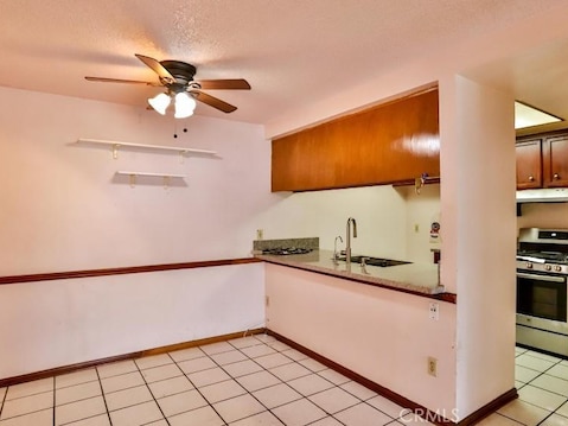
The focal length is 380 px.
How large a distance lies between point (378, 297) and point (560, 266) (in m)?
1.84

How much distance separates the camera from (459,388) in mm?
2234

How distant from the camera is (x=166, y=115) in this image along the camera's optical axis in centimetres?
374

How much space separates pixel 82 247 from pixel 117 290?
0.47 m

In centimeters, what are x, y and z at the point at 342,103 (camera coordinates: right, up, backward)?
(48, 89, -310)

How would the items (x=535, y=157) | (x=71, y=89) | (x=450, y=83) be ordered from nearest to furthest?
(x=450, y=83) → (x=71, y=89) → (x=535, y=157)

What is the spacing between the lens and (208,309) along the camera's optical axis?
3.93 m

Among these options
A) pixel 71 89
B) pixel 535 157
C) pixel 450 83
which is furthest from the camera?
pixel 535 157

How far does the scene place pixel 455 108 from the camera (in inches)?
87.1

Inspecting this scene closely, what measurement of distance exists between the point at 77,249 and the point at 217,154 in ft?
4.97

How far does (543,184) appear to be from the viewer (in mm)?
3678

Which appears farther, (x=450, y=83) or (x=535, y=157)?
(x=535, y=157)

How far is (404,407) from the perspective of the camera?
2509 millimetres

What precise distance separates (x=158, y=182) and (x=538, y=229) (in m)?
3.94

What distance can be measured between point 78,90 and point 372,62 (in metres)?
2.32

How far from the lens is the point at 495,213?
2.48 m

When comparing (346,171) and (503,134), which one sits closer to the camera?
(503,134)

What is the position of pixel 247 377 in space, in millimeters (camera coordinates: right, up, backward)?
(-284, -1306, -3080)

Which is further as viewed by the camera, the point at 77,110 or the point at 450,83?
the point at 77,110

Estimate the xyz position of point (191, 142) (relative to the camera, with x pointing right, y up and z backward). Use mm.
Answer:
(-898, 687, -3862)

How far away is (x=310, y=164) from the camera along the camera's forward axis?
369 centimetres

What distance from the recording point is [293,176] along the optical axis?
3.93 meters

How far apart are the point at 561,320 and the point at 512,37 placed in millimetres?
2677
